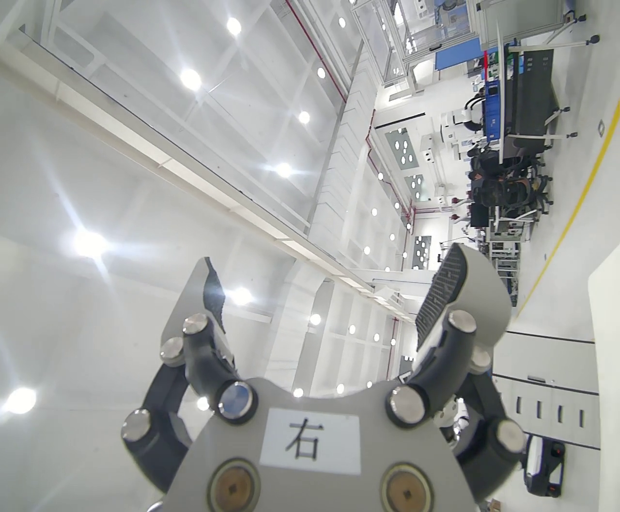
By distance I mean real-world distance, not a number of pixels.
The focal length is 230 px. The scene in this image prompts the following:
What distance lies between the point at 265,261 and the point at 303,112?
321.9cm

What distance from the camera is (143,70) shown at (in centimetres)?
280.8

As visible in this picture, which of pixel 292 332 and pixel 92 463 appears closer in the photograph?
pixel 92 463

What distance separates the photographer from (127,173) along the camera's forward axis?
2.783 m

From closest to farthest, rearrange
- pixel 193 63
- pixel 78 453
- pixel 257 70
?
pixel 78 453 → pixel 193 63 → pixel 257 70

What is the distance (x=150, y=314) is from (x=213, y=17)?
4.426 metres

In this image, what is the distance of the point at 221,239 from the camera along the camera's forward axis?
144.94 inches

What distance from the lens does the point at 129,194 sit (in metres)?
2.790

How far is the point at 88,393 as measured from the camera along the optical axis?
227.5 cm

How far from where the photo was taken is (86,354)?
2323mm

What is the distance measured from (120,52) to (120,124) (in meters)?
1.674

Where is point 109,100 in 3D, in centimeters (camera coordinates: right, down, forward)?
(-164.5, -116.0, 177.1)

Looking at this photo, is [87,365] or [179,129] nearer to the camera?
[87,365]

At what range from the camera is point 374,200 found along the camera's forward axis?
22.146 ft

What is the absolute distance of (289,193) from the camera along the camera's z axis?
15.391 feet

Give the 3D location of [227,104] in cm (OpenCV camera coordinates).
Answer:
(-132.7, -220.4, 367.0)

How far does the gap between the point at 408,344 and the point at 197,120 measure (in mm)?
7678

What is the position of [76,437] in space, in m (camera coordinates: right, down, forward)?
(-2.470, 2.056, 2.098)

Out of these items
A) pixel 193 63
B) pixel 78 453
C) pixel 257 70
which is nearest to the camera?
pixel 78 453

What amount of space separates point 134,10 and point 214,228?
296.0cm

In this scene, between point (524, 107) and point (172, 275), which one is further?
point (172, 275)

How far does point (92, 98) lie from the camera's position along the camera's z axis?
5.418 ft

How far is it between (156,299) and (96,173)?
5.392ft
